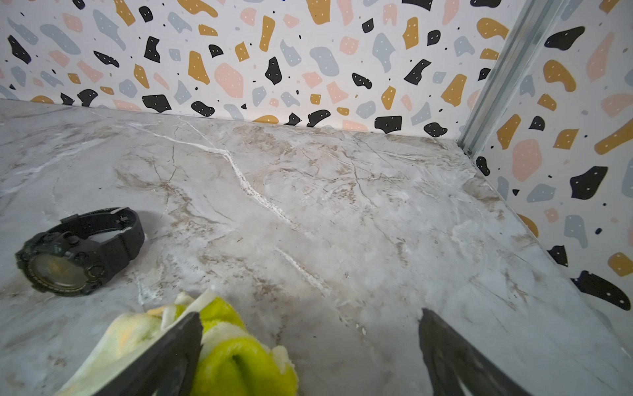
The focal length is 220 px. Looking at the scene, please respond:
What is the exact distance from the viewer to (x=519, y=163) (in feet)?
1.180

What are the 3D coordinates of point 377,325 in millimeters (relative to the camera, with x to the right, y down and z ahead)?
(54, 99, 181)

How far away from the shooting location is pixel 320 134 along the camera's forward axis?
1.391 ft

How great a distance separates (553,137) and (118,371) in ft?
1.674

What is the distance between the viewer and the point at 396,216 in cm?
27.6

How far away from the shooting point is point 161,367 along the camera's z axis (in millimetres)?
70

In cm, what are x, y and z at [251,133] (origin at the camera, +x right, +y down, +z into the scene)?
(-11.2, -10.8, 41.0)

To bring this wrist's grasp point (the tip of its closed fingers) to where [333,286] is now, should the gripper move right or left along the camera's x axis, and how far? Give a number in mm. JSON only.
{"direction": "right", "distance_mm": 19}

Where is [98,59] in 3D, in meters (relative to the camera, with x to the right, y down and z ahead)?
(-0.422, -0.252, 0.437)

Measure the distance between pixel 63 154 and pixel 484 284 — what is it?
0.563 meters

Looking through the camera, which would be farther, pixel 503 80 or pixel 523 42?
pixel 503 80

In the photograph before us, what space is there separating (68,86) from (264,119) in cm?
42.0

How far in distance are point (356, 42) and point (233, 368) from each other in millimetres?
453

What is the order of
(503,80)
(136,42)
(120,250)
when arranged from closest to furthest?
(120,250) < (503,80) < (136,42)

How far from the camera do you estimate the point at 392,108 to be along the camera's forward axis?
0.453m

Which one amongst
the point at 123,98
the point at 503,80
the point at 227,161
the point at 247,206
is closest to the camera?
the point at 247,206

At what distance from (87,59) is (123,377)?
24.36 inches

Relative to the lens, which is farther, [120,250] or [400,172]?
[400,172]

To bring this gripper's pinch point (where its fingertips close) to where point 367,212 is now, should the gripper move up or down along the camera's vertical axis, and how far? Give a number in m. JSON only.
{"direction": "up", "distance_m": 0.032}

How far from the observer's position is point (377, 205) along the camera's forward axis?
28.8 cm

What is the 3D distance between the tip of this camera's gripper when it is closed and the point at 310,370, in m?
0.089

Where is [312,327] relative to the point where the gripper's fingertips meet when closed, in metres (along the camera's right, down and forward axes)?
(0.000, 0.047, 0.082)

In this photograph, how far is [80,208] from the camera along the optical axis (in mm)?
252

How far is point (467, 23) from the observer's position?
36.2 cm

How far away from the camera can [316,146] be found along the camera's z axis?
1.278 ft

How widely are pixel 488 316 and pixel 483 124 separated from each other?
1.216ft
